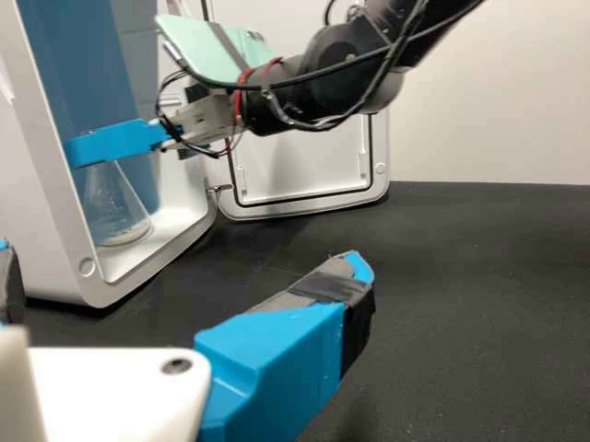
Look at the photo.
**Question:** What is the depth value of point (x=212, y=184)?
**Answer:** 0.596 metres

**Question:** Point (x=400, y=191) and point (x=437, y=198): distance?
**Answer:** 0.068 metres

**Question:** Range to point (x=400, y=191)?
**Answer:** 0.682 metres

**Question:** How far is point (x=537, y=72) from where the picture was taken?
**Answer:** 0.608 metres

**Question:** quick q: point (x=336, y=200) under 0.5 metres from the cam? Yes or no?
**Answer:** no

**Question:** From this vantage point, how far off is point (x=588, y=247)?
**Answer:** 0.452 metres

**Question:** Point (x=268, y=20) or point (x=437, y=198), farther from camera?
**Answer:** point (x=437, y=198)

